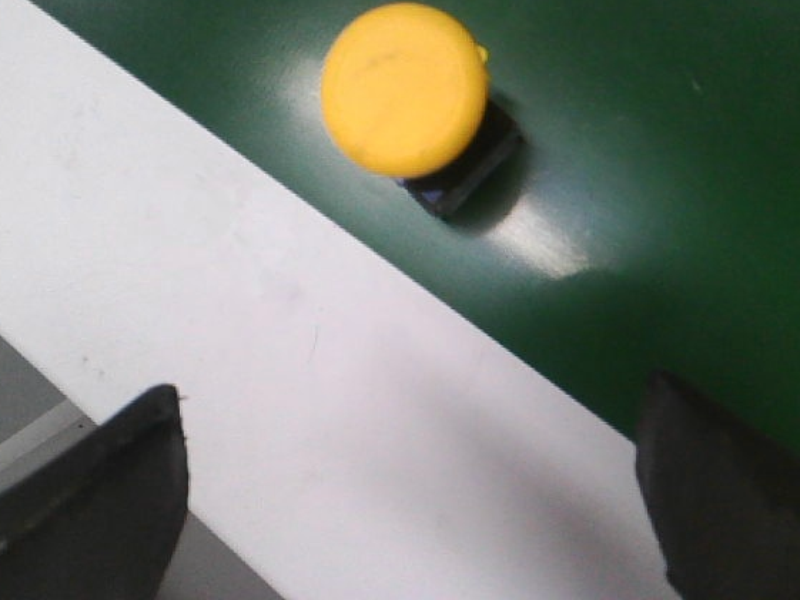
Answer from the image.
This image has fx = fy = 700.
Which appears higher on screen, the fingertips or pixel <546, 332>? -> Pixel <546, 332>
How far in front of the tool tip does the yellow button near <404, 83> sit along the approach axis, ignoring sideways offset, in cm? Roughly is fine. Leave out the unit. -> 5
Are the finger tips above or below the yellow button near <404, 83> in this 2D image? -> Below
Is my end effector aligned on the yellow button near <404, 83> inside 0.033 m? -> Nope
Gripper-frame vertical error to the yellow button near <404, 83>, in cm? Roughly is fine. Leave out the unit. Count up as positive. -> 5
